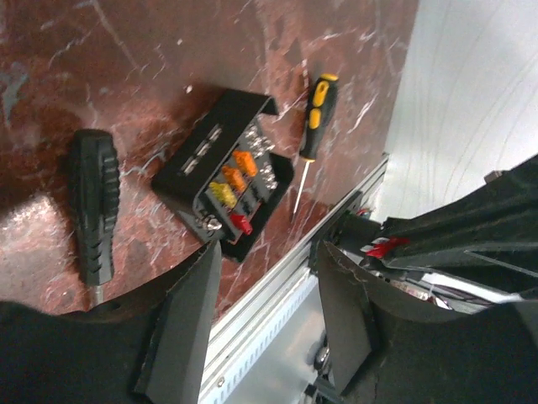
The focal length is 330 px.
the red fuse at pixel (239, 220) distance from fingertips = 6.9 cm.
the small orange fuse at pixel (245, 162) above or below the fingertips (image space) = Above.
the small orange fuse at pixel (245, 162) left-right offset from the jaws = 0.8 cm left.
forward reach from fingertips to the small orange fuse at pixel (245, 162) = 6.4 cm.
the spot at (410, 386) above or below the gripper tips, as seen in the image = Below.
